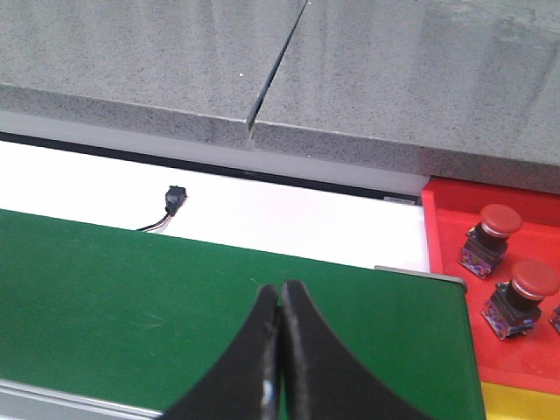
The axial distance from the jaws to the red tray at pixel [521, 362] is 8.5 inches.
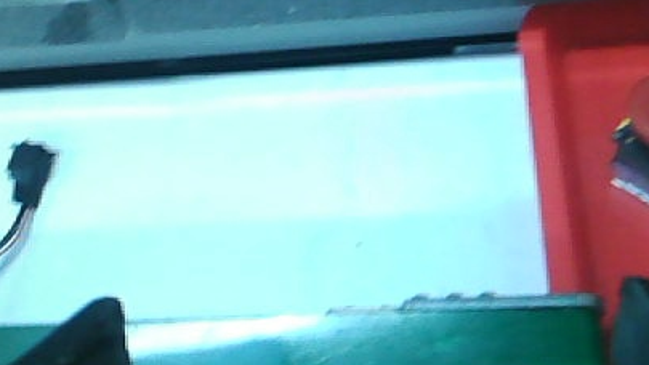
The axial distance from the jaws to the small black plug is 13.0 inches.
